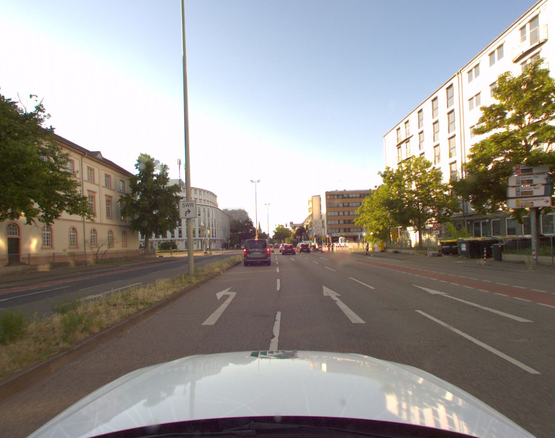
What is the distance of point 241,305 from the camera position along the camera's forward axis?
707 cm

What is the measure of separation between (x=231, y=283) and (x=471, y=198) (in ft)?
49.5

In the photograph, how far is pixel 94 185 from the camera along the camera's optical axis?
3561 cm

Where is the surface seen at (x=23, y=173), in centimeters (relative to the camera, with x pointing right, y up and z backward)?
(-1581, 274, -1768)

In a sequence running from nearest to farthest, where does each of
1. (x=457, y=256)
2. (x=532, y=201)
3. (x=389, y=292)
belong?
(x=389, y=292)
(x=532, y=201)
(x=457, y=256)

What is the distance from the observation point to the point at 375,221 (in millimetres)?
44524

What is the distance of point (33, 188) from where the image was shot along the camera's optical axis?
18.6m

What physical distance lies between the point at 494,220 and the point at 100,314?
1253 inches

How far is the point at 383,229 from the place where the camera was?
137 feet

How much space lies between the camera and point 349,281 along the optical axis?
11.1 m

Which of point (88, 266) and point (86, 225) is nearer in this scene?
point (88, 266)

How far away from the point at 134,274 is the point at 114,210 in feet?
87.8

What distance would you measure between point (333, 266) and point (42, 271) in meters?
21.9

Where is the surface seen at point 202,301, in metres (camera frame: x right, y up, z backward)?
(-2.07, -2.25, -7.62)

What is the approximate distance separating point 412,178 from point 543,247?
51.7ft

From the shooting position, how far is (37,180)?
1696cm

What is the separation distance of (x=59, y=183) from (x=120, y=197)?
21.1m

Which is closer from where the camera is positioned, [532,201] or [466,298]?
[466,298]

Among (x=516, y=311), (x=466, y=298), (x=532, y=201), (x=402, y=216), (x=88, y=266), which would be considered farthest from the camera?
(x=402, y=216)

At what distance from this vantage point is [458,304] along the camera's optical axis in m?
6.75

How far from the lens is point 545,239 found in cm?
1818

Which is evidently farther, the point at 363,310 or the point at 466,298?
the point at 466,298

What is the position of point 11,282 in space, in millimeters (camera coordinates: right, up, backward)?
(-15130, -3590, -15672)
